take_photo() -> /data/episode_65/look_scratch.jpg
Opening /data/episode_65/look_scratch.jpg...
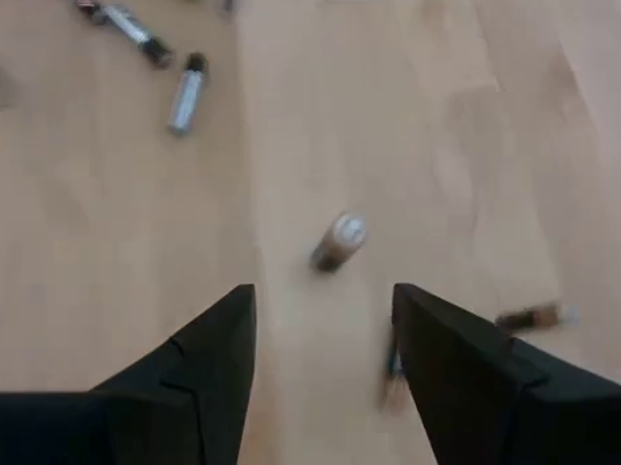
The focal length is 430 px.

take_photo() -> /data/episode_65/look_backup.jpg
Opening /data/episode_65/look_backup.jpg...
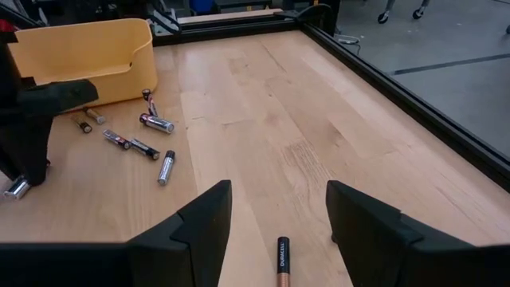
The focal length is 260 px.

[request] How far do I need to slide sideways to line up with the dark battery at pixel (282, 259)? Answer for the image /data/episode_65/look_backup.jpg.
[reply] 0.010 metres right.
